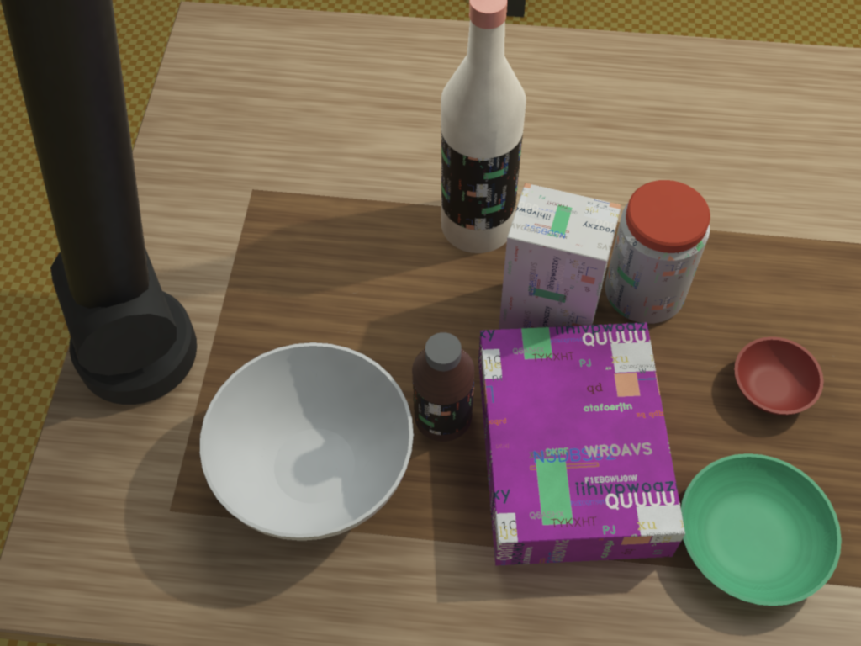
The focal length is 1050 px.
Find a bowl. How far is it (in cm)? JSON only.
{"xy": [779, 375], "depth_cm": 100.4}
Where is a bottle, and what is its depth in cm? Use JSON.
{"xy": [443, 389], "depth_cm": 89.6}
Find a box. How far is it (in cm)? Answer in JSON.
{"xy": [577, 446], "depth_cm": 90.9}
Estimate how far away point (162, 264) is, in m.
1.081
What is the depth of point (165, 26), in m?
2.245
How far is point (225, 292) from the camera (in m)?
1.063
